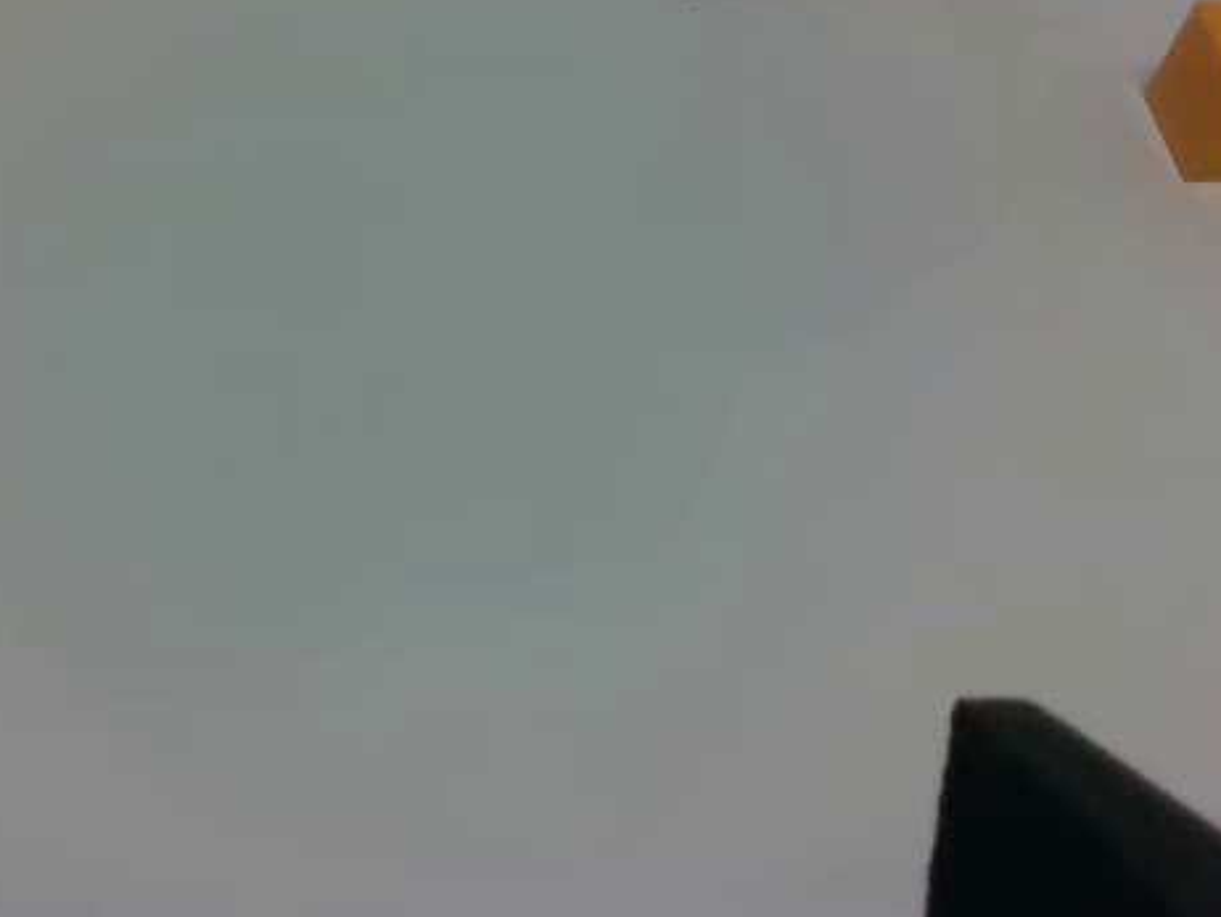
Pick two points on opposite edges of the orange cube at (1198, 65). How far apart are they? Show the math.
Actual span: about 5.2 cm
Opposite edges: (1198, 3), (1198, 181)
Span in the image = 181 - 3 = 178 px
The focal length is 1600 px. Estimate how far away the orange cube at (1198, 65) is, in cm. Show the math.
Distance = focal length * actual span / span in the image = 1600 * 5.2 / 178 = 46.7 cm
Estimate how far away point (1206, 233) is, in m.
0.470
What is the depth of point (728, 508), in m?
0.398
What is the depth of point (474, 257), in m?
0.442
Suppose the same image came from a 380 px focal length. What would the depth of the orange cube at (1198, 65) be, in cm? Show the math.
Distance = focal length * actual span / span in the image = 380 * 5.2 / 178 = 11.1 cm
